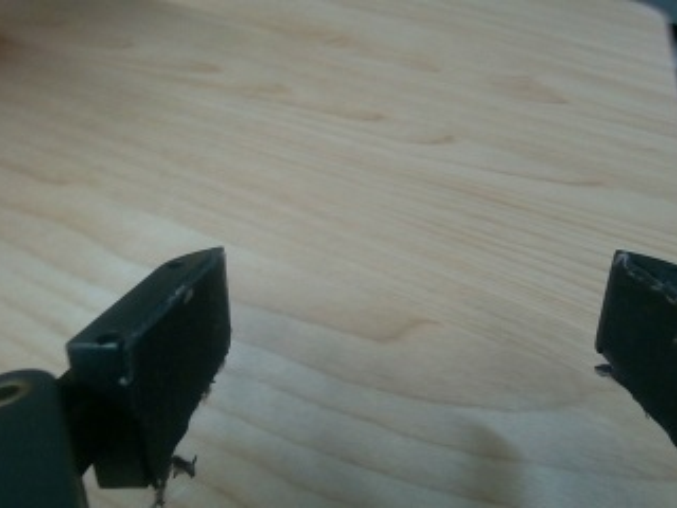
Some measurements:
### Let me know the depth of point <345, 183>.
Its depth is about 177 millimetres.

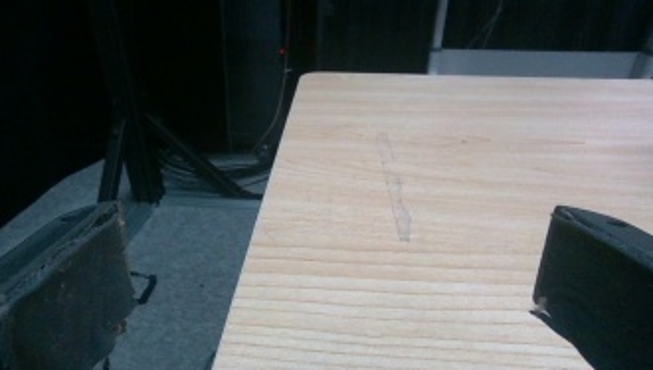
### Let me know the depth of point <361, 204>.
Its depth is about 249 millimetres.

